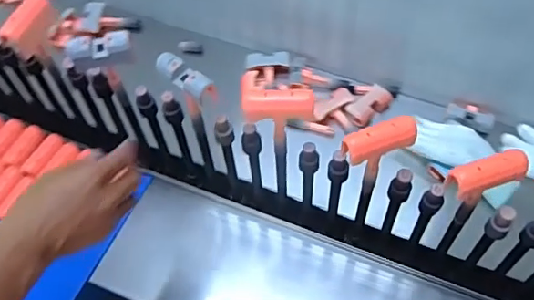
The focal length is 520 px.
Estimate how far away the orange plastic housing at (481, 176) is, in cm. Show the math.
Endpoints: (445, 185), (527, 157)
True span ≈ 8.5 cm
Apparent span = √((527 - 445)² + (185 - 157)²) = 87 px
Distance from the camera = focal length × true span / apparent span = 520 × 8.5 / 87 = 50.8 cm
